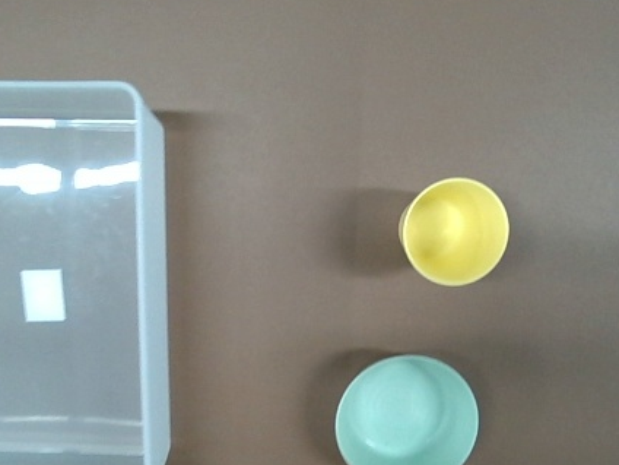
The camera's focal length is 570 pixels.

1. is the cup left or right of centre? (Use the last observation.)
right
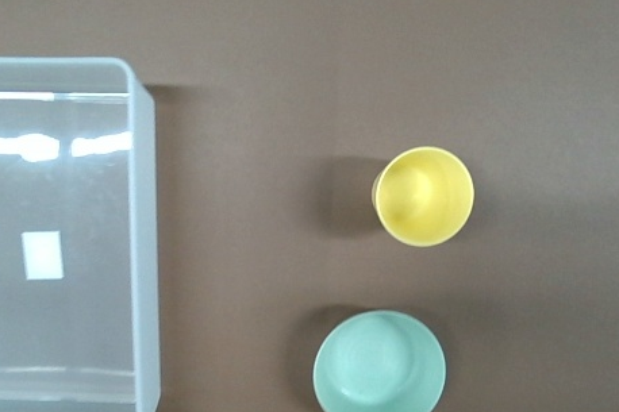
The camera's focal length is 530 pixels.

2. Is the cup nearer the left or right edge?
right
